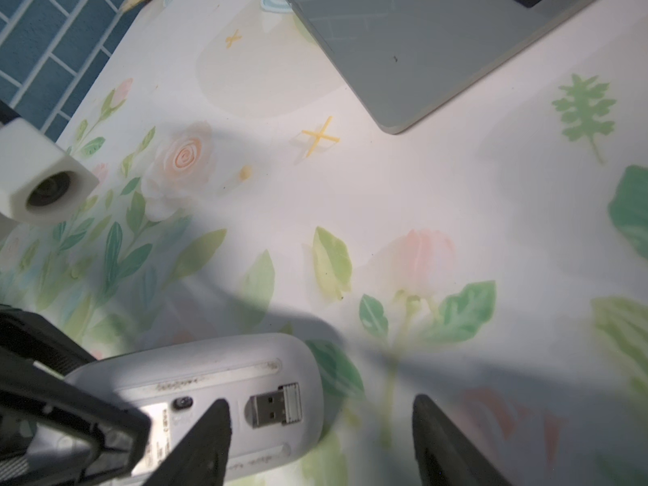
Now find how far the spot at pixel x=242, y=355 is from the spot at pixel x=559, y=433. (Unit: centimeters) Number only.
12.4
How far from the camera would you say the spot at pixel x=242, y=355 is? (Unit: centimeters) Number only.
11.9
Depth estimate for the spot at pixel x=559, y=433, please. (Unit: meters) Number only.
0.101
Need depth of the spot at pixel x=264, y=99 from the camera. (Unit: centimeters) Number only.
23.5
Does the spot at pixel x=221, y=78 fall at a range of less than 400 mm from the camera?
yes
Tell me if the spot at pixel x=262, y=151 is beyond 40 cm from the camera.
no
